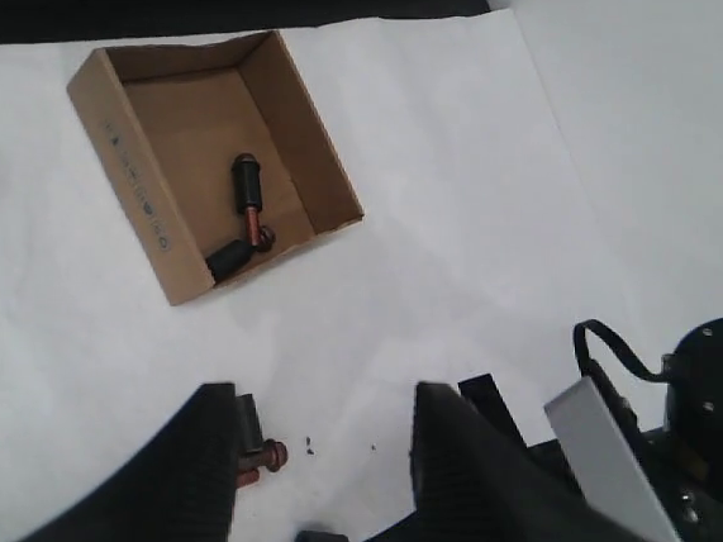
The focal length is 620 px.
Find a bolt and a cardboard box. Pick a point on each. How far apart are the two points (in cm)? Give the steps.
Bolt: at (274, 456), depth ~ 39.0 cm
Cardboard box: at (170, 114), depth ~ 41.7 cm
Difference across the image ~ 23.0 cm
Depth difference = 41.7 - 39.0 = 2.7 cm
Distance = sqrt(difference across the image**2 + depth difference**2) = sqrt(23.0**2 + 2.7**2) = 23.2 cm
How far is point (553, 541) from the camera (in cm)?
6.8
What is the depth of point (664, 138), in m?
0.719
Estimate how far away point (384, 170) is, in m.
0.555
